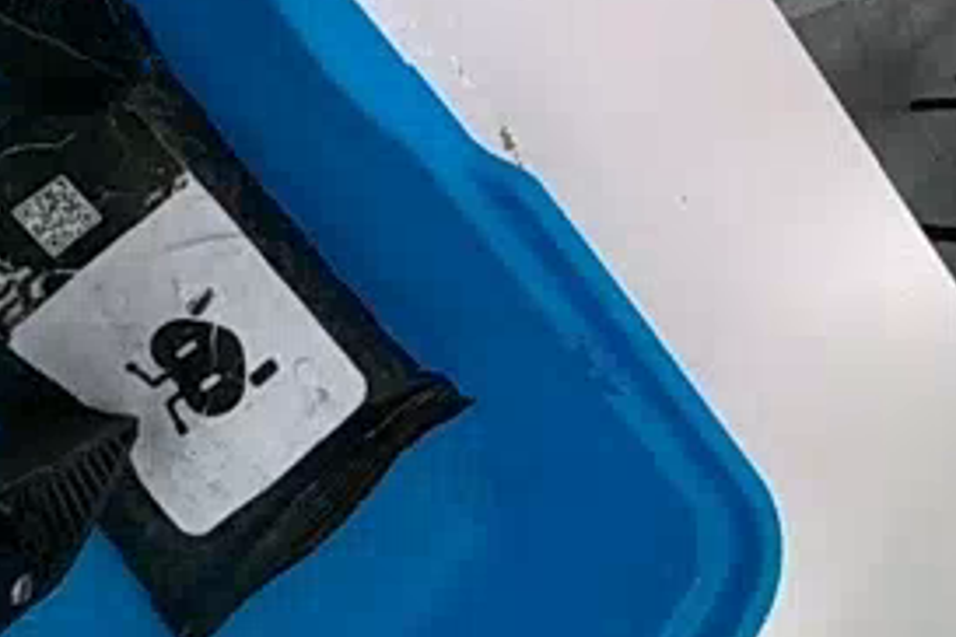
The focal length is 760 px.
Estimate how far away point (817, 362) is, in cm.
29.9
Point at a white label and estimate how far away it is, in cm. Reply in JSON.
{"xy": [180, 337], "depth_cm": 17.2}
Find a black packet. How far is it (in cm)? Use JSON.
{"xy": [57, 229], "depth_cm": 16.4}
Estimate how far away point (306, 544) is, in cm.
18.5
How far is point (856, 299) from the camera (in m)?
0.31
